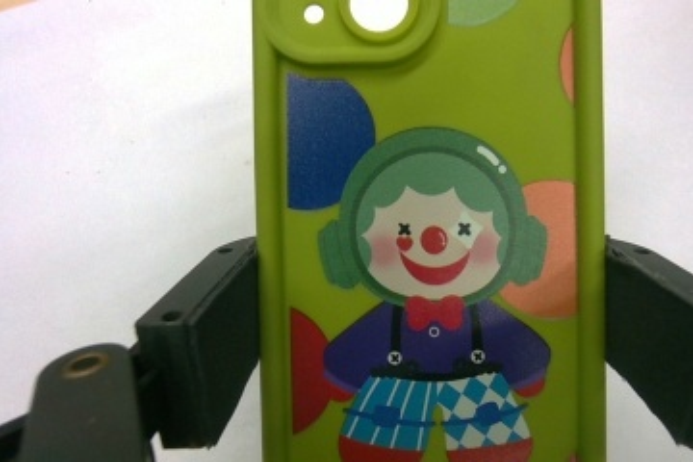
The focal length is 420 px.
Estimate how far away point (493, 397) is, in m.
0.083
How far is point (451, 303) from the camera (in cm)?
8.3
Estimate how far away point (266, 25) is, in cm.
7.9
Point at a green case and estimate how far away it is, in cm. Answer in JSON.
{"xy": [430, 233], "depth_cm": 8.2}
